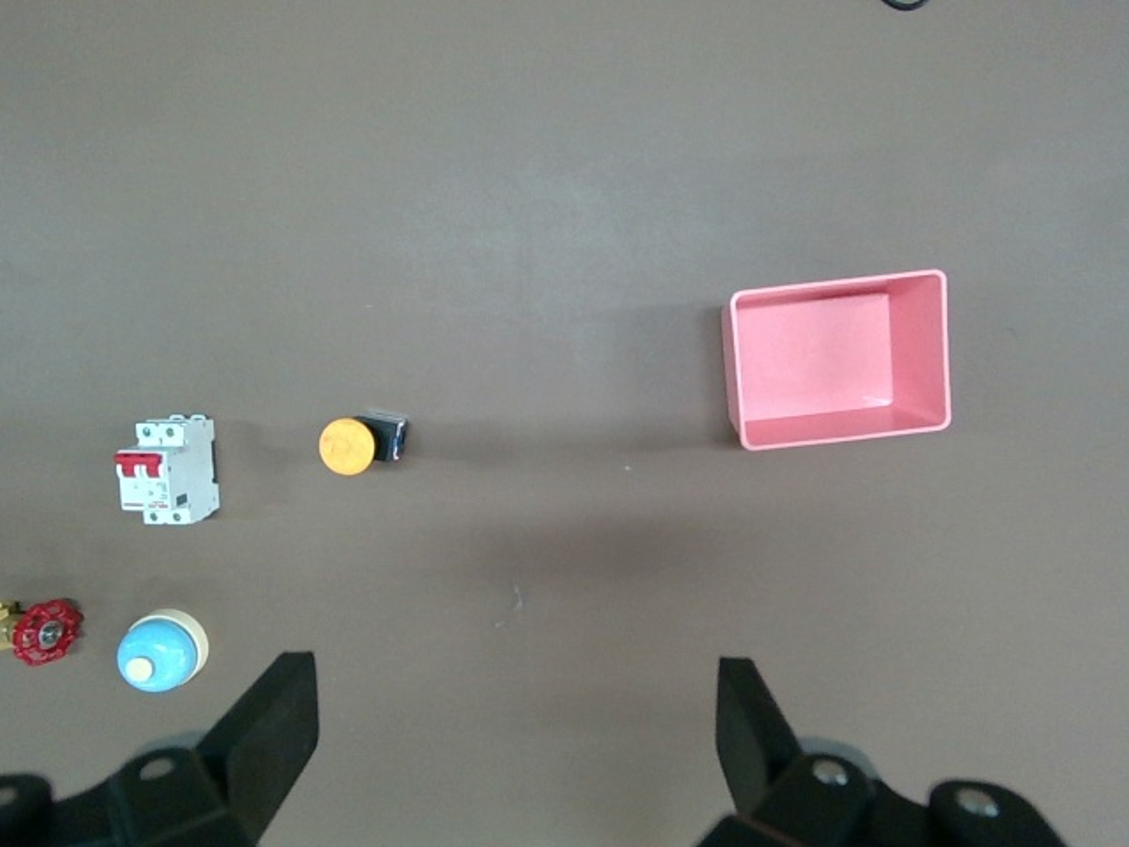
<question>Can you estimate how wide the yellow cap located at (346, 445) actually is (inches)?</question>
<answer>1.5</answer>
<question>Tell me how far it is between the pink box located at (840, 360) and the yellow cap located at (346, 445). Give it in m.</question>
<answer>0.372</answer>
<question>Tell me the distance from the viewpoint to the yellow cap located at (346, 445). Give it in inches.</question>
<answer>18.2</answer>
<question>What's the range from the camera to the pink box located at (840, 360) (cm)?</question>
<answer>52.7</answer>
